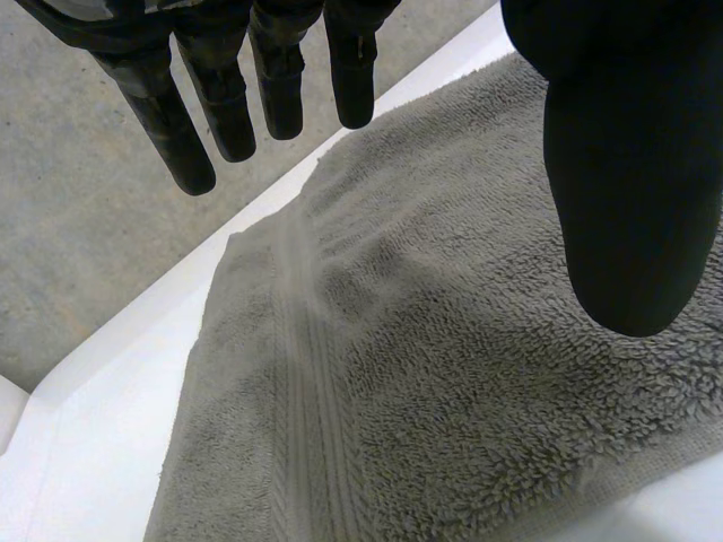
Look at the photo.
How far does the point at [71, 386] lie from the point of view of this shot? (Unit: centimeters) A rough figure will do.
41
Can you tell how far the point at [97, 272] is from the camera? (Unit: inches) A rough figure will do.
21
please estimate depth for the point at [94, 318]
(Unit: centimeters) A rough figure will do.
53
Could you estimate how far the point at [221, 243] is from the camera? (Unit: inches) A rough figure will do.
20
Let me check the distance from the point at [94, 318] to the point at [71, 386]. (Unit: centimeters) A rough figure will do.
14
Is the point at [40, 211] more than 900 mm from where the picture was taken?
No
